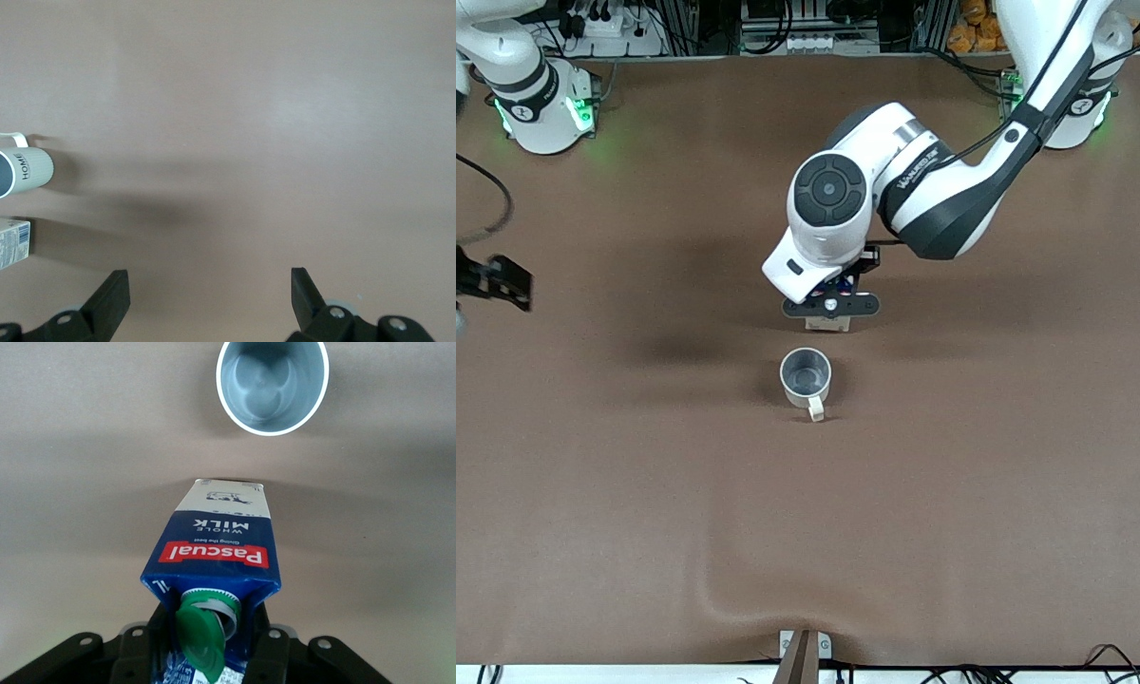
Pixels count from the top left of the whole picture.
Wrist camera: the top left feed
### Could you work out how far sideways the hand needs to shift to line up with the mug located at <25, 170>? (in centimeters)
32.2 centimeters left

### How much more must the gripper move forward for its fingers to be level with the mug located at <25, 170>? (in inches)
11.5 inches

